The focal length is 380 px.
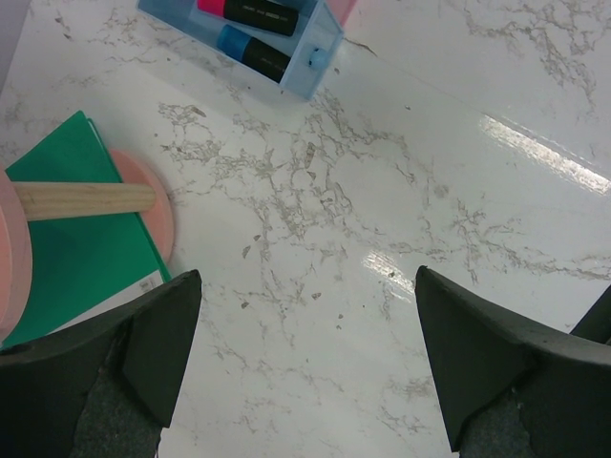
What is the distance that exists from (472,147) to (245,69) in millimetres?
242

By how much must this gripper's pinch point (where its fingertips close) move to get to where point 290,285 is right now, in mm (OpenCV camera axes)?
(-20, 42, 260)

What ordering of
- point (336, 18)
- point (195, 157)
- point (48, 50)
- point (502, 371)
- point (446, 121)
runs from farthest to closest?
point (48, 50) → point (195, 157) → point (446, 121) → point (336, 18) → point (502, 371)

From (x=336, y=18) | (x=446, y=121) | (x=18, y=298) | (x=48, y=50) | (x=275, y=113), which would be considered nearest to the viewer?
(x=18, y=298)

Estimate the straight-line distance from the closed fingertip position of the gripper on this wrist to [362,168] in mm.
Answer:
244

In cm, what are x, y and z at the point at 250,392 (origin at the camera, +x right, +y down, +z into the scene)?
(-7.1, 19.1, 43.8)

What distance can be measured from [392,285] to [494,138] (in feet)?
0.552

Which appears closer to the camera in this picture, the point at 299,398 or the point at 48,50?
the point at 299,398

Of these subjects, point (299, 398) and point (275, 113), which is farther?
point (299, 398)

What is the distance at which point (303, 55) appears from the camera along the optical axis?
0.308 metres

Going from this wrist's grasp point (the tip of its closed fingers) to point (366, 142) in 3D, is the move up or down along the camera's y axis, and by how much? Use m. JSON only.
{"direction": "up", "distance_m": 0.105}

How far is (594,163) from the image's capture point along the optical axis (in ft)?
1.056

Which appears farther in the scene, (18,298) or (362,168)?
(362,168)

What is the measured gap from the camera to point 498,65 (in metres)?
0.332

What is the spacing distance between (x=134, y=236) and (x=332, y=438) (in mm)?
315

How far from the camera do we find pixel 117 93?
0.437 m

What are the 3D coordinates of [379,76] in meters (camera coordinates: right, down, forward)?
(0.066, -0.148, 0.359)

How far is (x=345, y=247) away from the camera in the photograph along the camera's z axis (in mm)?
388

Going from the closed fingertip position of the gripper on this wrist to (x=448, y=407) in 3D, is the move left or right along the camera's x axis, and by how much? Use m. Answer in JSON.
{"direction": "right", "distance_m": 0.044}

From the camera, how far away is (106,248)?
1.376 feet

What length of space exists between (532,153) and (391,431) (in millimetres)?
314

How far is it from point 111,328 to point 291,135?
0.327m

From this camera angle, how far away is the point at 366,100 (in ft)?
1.199

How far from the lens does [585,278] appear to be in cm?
33.4

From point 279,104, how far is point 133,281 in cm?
25.0

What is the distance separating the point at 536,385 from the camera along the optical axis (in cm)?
7.0

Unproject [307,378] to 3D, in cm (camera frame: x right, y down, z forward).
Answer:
(-0.4, 16.5, 41.6)
